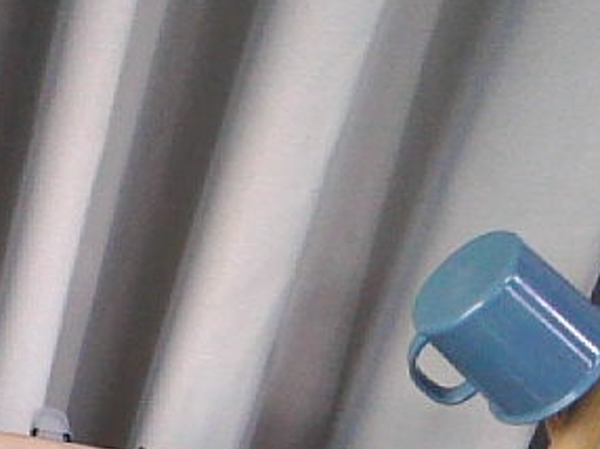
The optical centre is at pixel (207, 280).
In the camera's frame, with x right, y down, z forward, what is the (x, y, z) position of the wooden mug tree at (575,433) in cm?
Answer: (18.3, 7.6, 51.3)
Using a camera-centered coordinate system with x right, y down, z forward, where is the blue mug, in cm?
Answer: (15.1, 2.9, 48.2)
